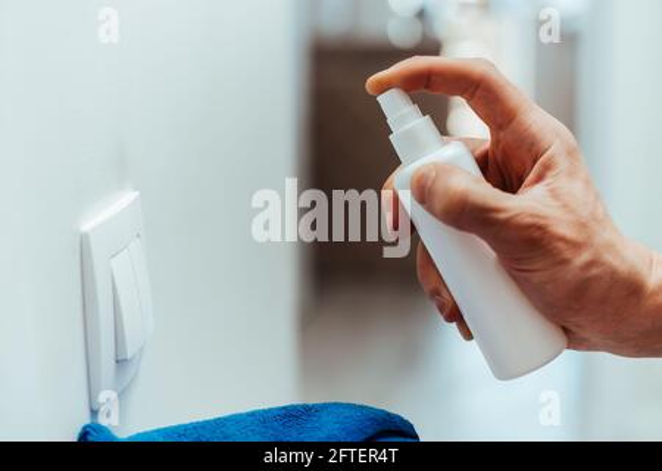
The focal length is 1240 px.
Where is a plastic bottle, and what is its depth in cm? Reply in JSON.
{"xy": [470, 256], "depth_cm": 53.7}
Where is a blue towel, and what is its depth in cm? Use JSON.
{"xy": [281, 427], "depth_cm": 54.1}
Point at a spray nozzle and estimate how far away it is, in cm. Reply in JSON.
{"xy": [399, 109], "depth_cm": 54.7}
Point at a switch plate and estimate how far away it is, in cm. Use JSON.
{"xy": [115, 296], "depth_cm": 55.7}
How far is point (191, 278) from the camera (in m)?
0.695
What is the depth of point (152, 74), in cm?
62.1
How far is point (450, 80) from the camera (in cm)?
58.2
